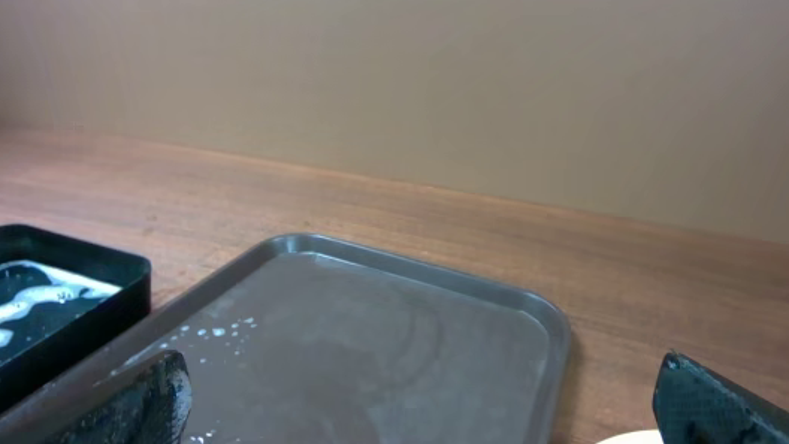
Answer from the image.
[request] Tell me how far the end effector's fingertips are from the black tray @ x=0, y=371. (Unit: mm)
[reply] 320 mm
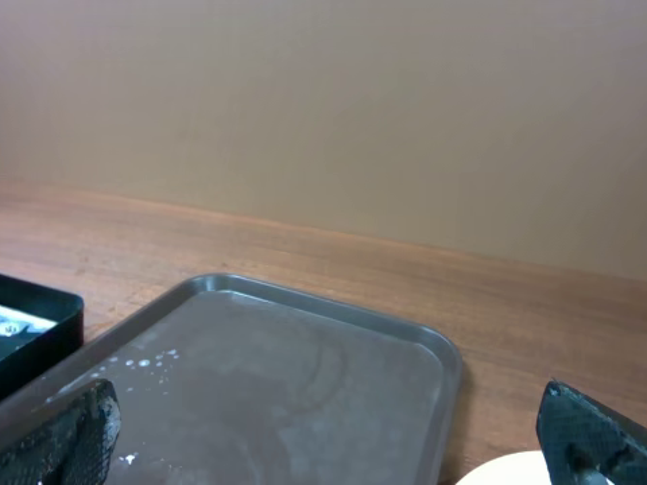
[request] Tell me how far the end effector's fingertips are from the black tray @ x=26, y=349. (Unit: mm)
[reply] 332 mm
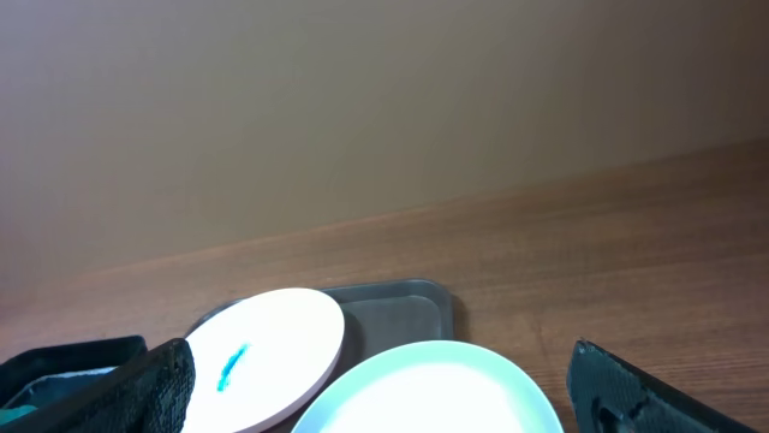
[request] Tell me how far the end effector's fingertips are from the black tray @ x=399, y=313. (Unit: mm)
[reply] 315 mm
